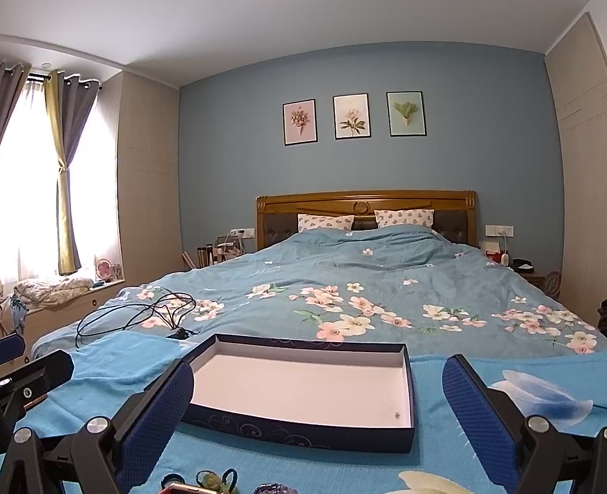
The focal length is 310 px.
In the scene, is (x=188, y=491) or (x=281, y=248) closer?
(x=188, y=491)

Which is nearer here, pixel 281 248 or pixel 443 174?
pixel 281 248

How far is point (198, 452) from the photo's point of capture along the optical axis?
0.236 m

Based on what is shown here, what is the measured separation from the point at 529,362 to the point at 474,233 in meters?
2.020

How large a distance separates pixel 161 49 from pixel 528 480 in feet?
9.618

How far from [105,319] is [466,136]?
8.469 feet

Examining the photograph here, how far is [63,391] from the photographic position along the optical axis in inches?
12.08

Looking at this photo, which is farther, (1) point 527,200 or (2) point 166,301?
(1) point 527,200

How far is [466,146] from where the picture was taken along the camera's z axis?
2.116 meters

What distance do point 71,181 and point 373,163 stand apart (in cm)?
256.6

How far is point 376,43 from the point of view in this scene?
2.224m

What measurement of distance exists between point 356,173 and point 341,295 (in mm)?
1684

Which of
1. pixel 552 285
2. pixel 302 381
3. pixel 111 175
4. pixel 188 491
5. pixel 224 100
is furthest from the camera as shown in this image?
pixel 224 100

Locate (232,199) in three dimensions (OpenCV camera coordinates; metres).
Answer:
(-0.659, -0.453, 2.813)

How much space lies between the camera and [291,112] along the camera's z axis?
2.539 meters

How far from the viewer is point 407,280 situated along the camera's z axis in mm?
1236

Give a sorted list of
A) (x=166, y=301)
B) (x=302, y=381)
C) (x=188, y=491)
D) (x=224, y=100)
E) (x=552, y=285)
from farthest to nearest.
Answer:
(x=224, y=100)
(x=552, y=285)
(x=166, y=301)
(x=302, y=381)
(x=188, y=491)

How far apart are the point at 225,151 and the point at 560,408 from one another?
2.977m

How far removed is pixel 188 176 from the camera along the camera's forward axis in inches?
116.25

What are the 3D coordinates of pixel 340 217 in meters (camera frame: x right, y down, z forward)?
(0.276, -0.228, 2.326)

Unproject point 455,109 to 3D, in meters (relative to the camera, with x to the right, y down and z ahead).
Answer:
(1.204, -1.142, 2.104)

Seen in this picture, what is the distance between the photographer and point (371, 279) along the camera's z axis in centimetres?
118.4

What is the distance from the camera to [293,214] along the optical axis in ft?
8.281
